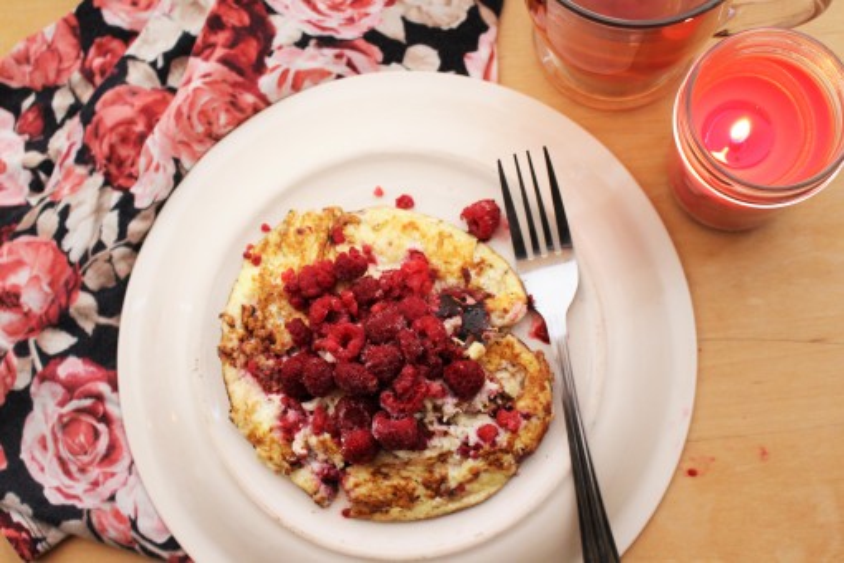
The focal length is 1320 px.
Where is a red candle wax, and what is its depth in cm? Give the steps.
Position in the image: (763, 121)
Opposite edges: (699, 85), (828, 156)
Span in pixels = sqrt((828 - 699)**2 + (156 - 85)**2) = 147 px
True span ~ 6.5 cm
Depth = focal length * true span / span in pixels = 1320 * 6.5 / 147 = 58.4 cm
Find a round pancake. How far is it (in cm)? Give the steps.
Position in the image: (441, 409)
Opposite edges: (242, 274), (523, 456)
Span in pixels = sqrt((523 - 242)**2 + (456 - 274)**2) = 335 px
True span ~ 14.6 cm
Depth = focal length * true span / span in pixels = 1320 * 14.6 / 335 = 57.5 cm
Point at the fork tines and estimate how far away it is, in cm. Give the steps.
Position in the image: (537, 211)
Opposite edges: (527, 153), (545, 254)
Span in pixels = sqrt((545 - 527)**2 + (254 - 153)**2) = 103 px
True span ~ 4.6 cm
Depth = focal length * true span / span in pixels = 1320 * 4.6 / 103 = 59.0 cm
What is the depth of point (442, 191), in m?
0.606
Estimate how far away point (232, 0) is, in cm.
62.5
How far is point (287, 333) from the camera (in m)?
0.583
